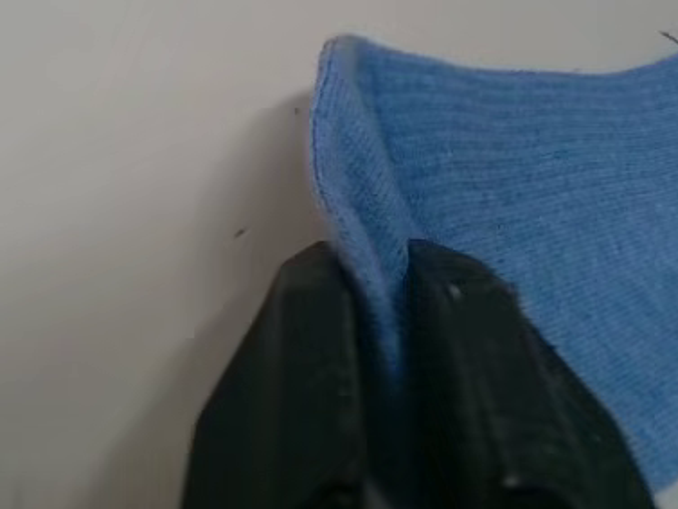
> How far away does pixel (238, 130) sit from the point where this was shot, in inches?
Pixel (238, 130) sits about 4.7 inches away.
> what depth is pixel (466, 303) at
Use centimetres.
Maybe 7.5 centimetres.
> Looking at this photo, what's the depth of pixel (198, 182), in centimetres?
Depth: 11.3 centimetres.
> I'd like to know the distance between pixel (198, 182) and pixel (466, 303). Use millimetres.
The distance is about 54 millimetres.
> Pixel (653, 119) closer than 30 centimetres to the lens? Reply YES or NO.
YES
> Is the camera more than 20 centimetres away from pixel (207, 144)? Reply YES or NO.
NO
